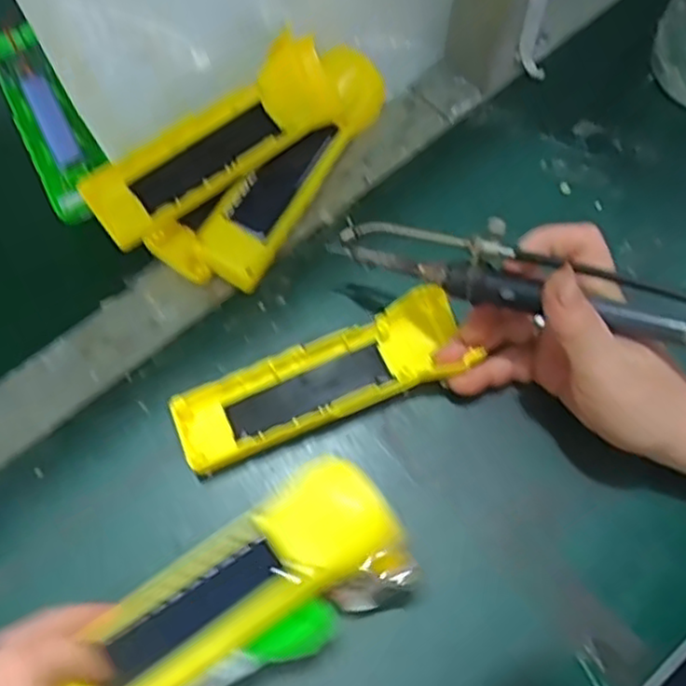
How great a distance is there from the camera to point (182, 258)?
0.401 metres

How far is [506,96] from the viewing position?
0.467 metres

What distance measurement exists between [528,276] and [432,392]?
89 mm

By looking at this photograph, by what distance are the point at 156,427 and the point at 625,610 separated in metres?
0.263

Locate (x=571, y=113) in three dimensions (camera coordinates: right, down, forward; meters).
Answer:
(0.153, -0.154, 0.478)

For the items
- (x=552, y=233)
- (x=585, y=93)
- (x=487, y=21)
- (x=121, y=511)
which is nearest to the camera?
(x=552, y=233)

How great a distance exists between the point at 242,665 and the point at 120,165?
0.272 m

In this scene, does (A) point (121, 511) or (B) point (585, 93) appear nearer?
(A) point (121, 511)

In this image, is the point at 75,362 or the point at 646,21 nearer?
the point at 75,362

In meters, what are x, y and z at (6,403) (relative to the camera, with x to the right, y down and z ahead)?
(-0.189, 0.034, 0.386)

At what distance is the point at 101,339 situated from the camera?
401mm

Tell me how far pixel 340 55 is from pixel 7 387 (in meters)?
0.280

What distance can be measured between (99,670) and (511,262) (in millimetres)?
250

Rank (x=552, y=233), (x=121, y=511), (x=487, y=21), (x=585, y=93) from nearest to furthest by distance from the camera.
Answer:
(x=552, y=233), (x=121, y=511), (x=487, y=21), (x=585, y=93)

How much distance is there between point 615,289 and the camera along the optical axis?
1.037 feet

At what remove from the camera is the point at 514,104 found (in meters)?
0.466

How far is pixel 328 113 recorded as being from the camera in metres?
0.431

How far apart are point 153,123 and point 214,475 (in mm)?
212

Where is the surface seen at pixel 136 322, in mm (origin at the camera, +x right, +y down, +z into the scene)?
(-121, -12, 405)

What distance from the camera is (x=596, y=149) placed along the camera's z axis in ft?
1.494

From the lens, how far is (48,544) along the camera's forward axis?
359 mm

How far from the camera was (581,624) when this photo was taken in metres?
0.343

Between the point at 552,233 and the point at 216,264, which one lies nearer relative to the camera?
the point at 552,233
